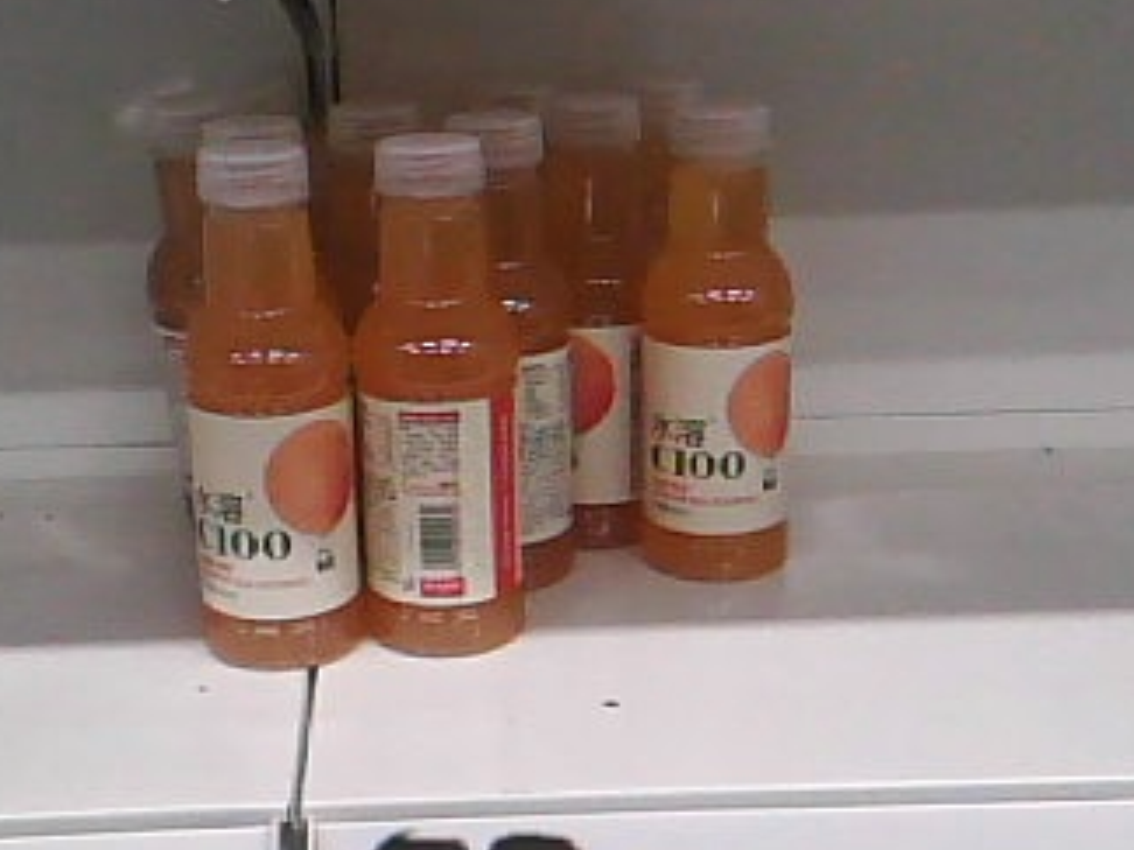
the orange bottles width, estimated	59 millimetres.
the orange bottles estimated length	199 millimetres.
the orange bottles distance from viewpoint	644 millimetres.
